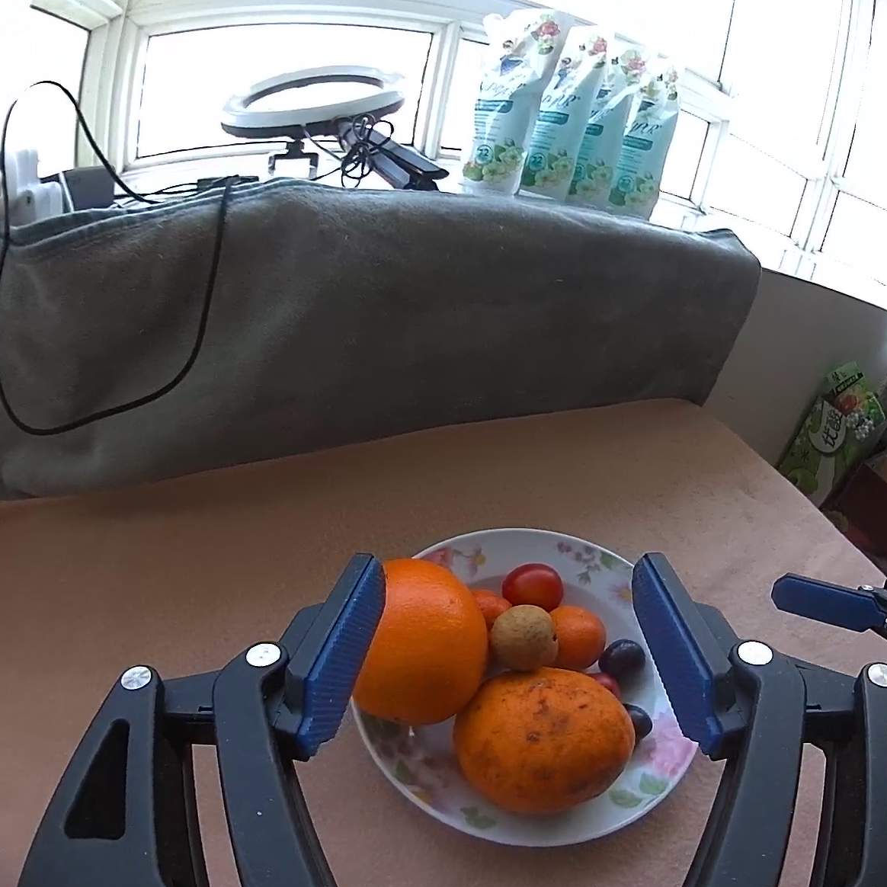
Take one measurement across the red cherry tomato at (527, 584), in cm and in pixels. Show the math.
True size ≈ 3.3 cm
Opposite edges: (503, 580), (563, 591)
Size in the image = √((563 − 503)² + (591 − 580)²) = 61 px
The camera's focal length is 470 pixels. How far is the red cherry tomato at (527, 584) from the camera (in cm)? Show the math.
Distance from the camera = focal length × true size / size in the image = 470 × 3.3 / 61 = 25.4 cm
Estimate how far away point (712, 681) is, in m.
0.073
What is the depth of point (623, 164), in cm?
50.1
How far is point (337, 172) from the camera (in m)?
0.311
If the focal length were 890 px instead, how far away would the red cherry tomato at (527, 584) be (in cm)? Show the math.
Distance from the camera = focal length × true size / size in the image = 890 × 3.3 / 61 = 48.1 cm
